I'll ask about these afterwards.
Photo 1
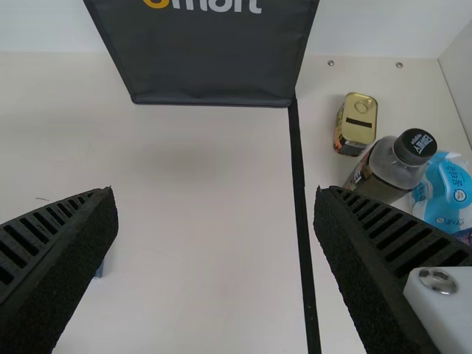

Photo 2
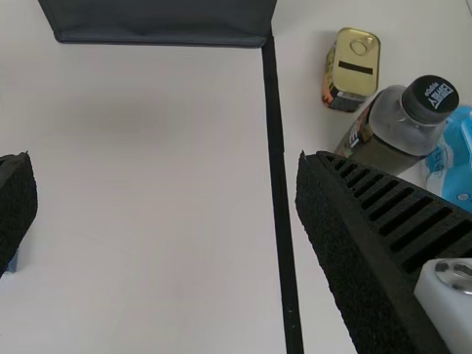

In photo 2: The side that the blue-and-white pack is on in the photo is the right.
